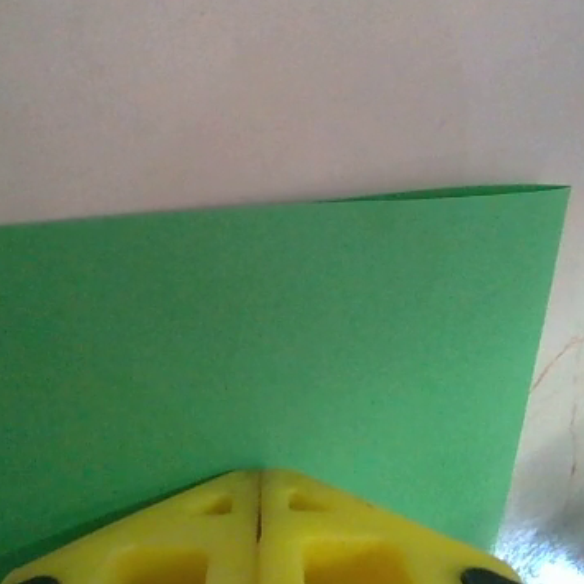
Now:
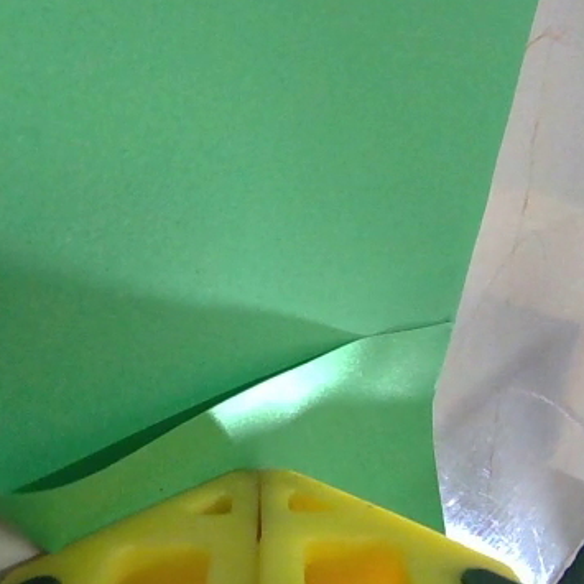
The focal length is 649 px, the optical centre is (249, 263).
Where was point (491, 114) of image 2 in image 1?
[509, 438]
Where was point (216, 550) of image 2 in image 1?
on the gripper
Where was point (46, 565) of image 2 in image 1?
on the gripper
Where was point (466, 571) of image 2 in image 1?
on the gripper
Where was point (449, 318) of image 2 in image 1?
out of view
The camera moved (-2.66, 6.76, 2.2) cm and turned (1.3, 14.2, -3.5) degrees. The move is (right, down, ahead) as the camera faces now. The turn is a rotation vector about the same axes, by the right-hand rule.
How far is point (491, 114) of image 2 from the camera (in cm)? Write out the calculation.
Same point in image 1: (509, 438)
Lens distortion: small
Without the rotation = (509, 438) rotated by (-1.3, -14.2, 3.5) degrees = (326, 453)
Shift in y = 453 - 114 = 339 px
Pixels from centre = 453 - 263 = 190 px
Depth = (focal length * move down - pixels from centre * move ahead) / shift = (649 * 6.76 - 190 * 2.2) / 339 = (4387.24 - 418) / 339 = 3969.24 / 339 = 11.7 cm
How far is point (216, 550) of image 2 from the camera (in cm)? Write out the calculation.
Same point in image 1: it moves with the camera, so can't triangulate
Depth ≈ 6.9 cm
